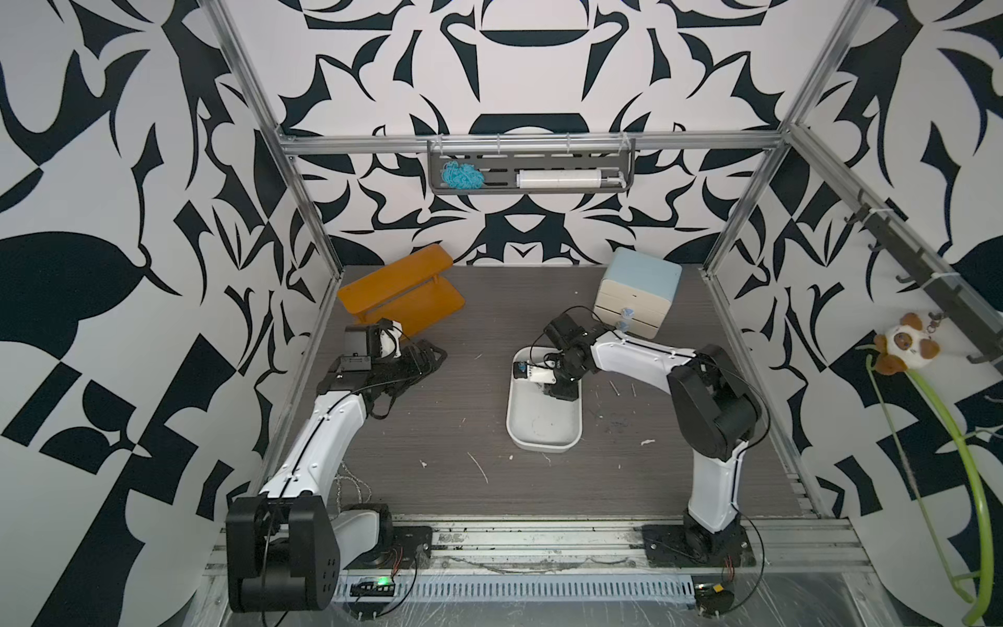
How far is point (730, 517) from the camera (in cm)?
63.9
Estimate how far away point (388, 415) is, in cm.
69.8
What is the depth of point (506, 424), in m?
0.846
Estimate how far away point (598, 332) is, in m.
0.711
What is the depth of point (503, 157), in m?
0.951
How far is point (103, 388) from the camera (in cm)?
54.6
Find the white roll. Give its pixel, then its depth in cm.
(526, 178), 91.6 cm
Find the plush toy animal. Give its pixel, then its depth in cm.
(905, 346), 61.1 cm
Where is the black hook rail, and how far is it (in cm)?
(958, 312), 55.2 cm
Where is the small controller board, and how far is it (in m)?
(384, 587), 0.733 m
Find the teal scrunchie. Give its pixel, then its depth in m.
(463, 176), 0.919 m
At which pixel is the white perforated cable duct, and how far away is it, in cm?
(417, 590), 71.1 cm
